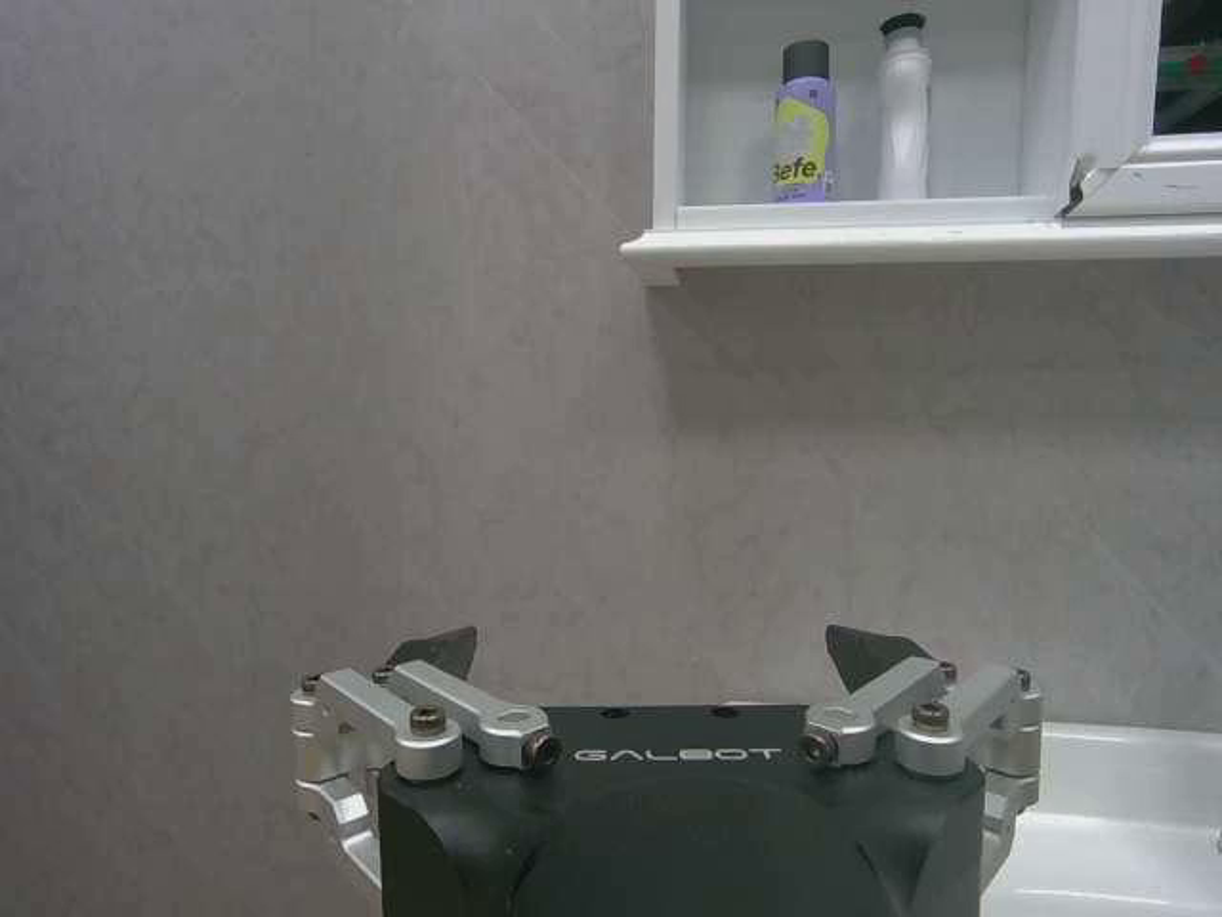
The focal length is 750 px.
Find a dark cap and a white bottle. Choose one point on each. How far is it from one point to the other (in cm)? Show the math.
Dark cap: at (808, 58), depth: about 54.0 cm
White bottle: at (905, 58), depth: about 54.7 cm
Offset across the image: about 7.4 cm
Depth offset = 54.7 - 54.0 = 0.7 cm
Straight-line distance = sqrt(offset across the image^2 + depth offset^2) = sqrt(7.4^2 + 0.7^2) = 7.4 cm
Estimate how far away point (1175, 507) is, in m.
0.590
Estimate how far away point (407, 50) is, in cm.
67.2
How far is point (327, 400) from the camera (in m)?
0.711
